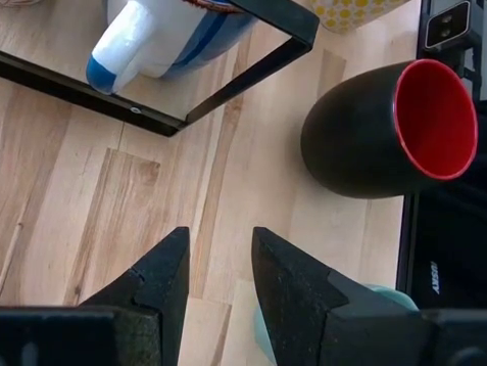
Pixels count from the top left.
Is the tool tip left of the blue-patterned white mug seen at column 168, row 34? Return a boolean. false
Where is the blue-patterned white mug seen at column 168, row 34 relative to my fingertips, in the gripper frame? left 0.022m / up 0.068m / forward 0.063m
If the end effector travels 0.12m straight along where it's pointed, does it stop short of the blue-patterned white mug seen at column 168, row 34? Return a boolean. false
